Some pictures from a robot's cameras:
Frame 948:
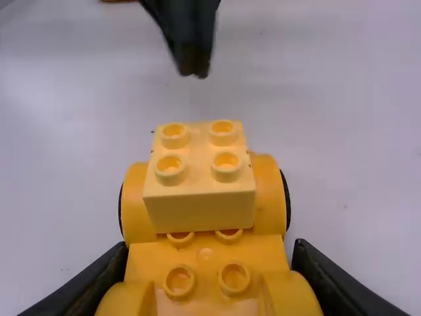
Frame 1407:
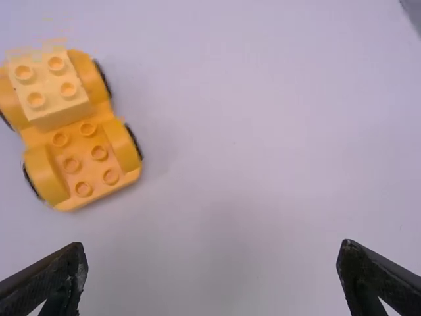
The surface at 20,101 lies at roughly one hundred thirty-two millimetres from the camera.
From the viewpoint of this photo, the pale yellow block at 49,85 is one hundred thirty-seven millimetres away.
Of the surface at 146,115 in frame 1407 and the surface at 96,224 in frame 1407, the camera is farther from the surface at 146,115 in frame 1407.
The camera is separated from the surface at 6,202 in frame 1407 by one hundred fifty-three millimetres.
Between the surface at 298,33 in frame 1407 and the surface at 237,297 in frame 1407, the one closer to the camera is the surface at 237,297 in frame 1407.
